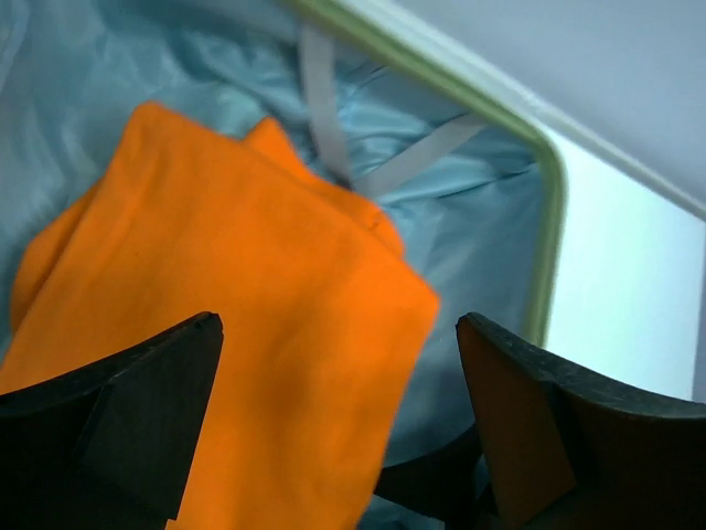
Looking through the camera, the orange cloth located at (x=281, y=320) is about 305mm away.
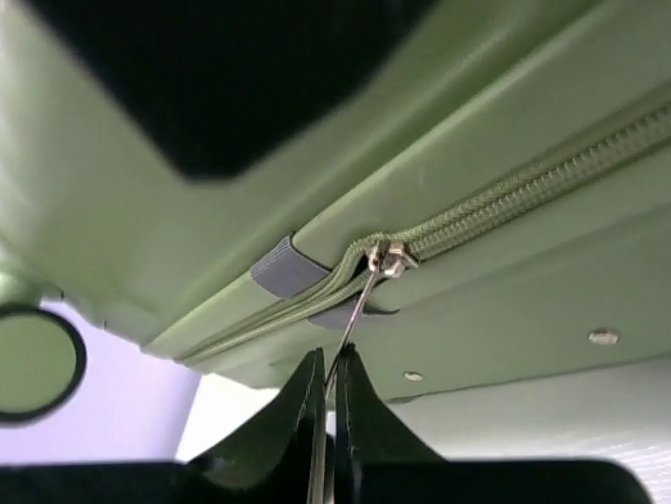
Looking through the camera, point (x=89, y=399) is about 584mm away.
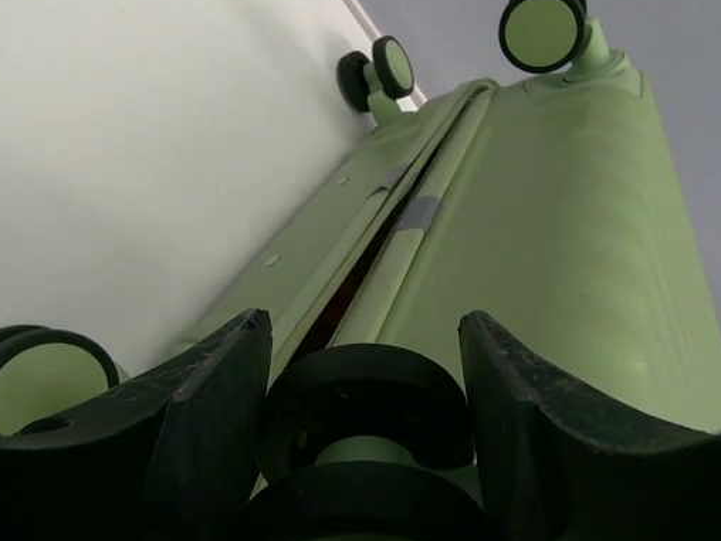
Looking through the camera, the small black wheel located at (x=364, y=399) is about 125mm away.
